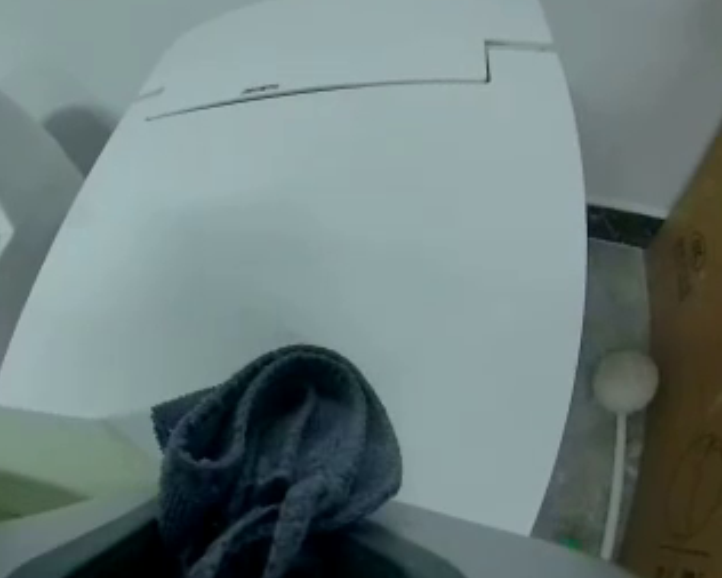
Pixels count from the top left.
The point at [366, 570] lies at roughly 0.066 m from the camera.
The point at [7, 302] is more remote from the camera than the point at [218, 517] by 0.404 m.
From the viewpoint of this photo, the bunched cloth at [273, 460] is 0.079 m away.
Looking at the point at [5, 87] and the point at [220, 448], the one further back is the point at [5, 87].
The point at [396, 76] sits 0.229 m from the camera.
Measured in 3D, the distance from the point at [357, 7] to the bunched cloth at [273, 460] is 0.364 m.
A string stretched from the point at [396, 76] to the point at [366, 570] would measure 0.265 m.
